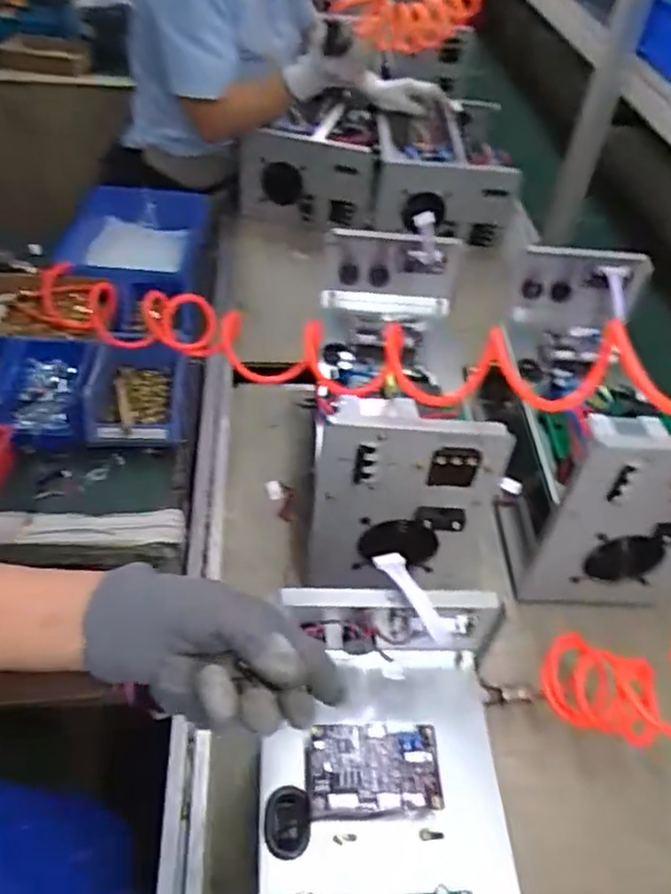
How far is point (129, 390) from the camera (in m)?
0.91
